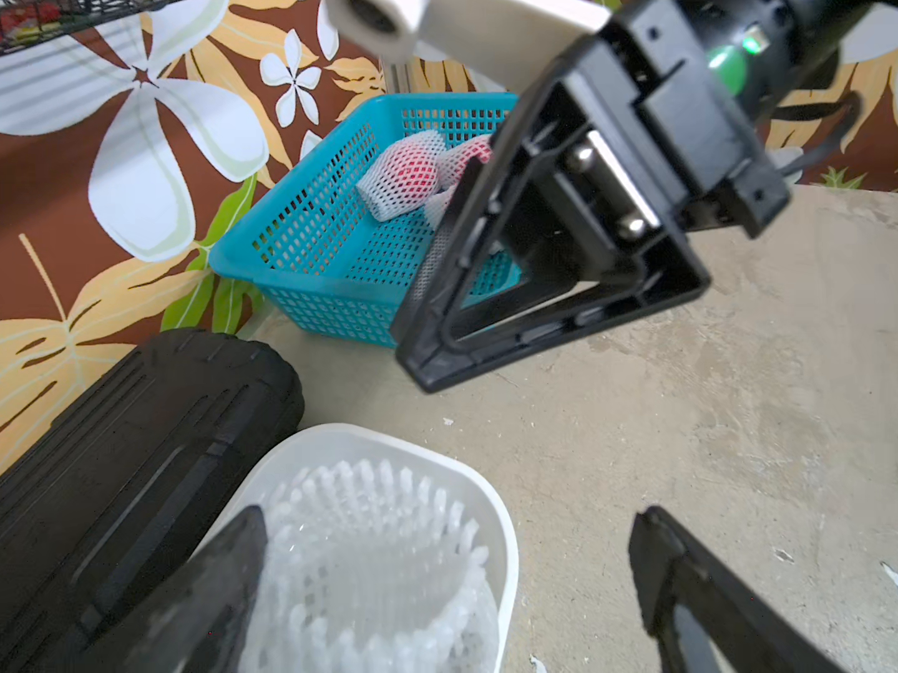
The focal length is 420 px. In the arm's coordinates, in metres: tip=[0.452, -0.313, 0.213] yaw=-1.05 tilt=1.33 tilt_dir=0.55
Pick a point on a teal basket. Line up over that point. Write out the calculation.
Teal basket: at (332, 263)
Going straight down, the gripper lands at: (491, 663)
Error right in the image ≈ -0.158 m
Error up in the image ≈ 0.338 m
Image right, in the arm's axes = (cos(yaw), sin(yaw)) = (cos(-1.05), sin(-1.05)) = (0.498, -0.867)
Image up, in the arm's axes = (-sin(yaw), cos(yaw)) = (0.867, 0.498)
Move = error right × image right + error up × image up = -0.158 × (0.498, -0.867) + 0.338 × (0.867, 0.498) = (0.214, 0.305) m
Goal = tip + move = (0.452, -0.313) + (0.214, 0.305) = (0.666, -0.008) m
Length of the move = √(0.214² + 0.305²) = 0.373 m
Lined up before the move (within 0.02 m)? 0.373 ≥ 0.02, so no
